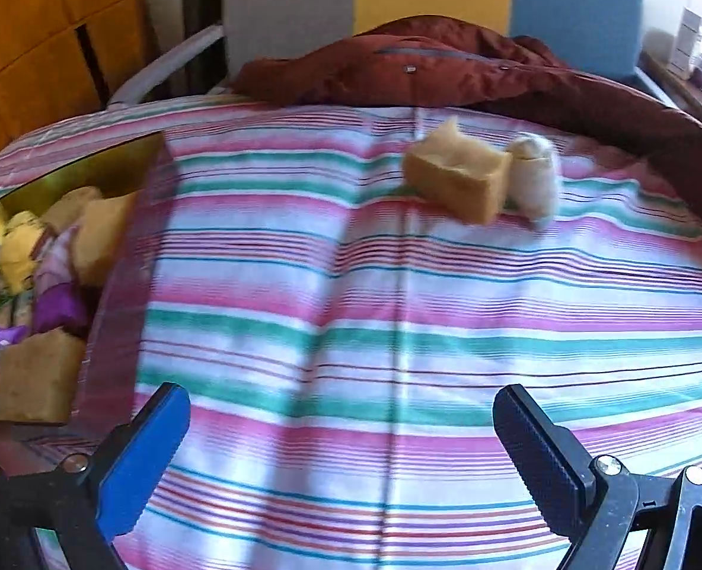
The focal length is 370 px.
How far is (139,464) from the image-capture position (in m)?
0.07

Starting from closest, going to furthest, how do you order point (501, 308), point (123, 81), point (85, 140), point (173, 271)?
1. point (501, 308)
2. point (173, 271)
3. point (85, 140)
4. point (123, 81)

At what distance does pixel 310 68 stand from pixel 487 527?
41.3cm

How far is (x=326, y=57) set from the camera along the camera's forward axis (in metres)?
0.32

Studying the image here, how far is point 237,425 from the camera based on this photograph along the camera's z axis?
7.35 inches

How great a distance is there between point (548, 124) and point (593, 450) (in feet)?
1.21

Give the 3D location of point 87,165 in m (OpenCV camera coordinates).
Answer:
(-0.275, -0.124, 0.292)

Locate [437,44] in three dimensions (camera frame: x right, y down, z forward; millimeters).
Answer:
(103, -278, 348)

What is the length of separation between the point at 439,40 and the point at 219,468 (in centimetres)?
52.8

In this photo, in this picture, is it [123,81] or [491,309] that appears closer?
[491,309]

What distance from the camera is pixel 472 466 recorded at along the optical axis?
0.17 metres

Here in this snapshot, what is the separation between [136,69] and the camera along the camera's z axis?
100.3 cm

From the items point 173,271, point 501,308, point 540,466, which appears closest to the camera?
point 540,466

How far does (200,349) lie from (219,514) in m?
0.10

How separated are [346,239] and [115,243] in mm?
172

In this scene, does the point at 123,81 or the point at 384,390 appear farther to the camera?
the point at 123,81

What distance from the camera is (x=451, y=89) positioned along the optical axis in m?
0.35

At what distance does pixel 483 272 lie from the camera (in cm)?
24.2

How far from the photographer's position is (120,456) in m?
0.07

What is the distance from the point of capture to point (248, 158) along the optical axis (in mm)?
328

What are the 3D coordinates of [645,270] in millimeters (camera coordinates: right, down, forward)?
(263, -11, 246)

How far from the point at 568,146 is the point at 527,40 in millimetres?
521

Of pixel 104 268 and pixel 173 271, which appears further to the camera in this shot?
pixel 173 271
